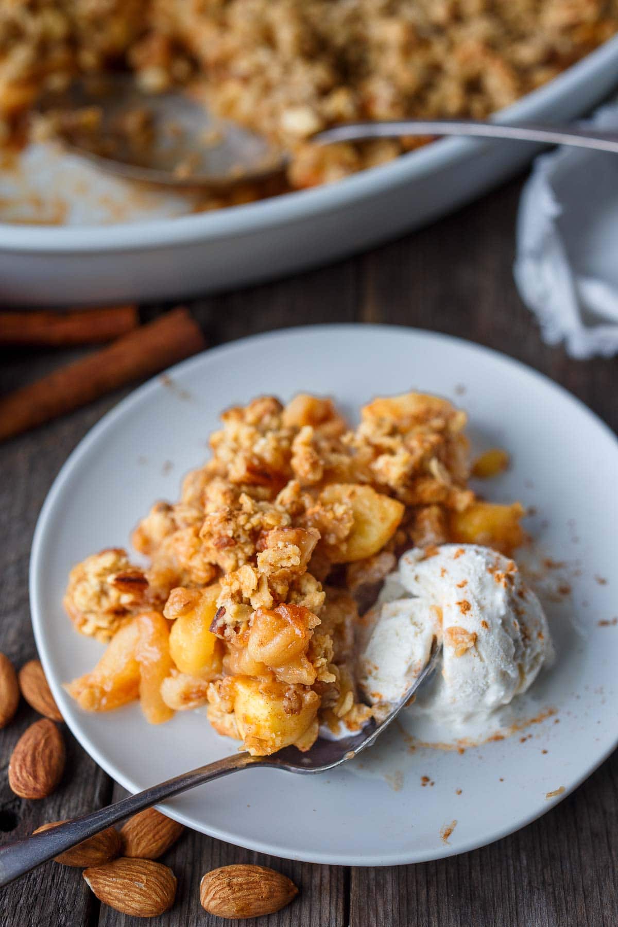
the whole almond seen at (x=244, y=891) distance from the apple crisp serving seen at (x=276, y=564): 8.3 centimeters
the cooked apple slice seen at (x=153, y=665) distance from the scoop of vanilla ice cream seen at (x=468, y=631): 8.1 centimeters
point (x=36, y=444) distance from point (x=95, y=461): 4.8 centimeters
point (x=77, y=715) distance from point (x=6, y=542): 8.8 centimeters
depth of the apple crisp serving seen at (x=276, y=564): 32.5 centimeters
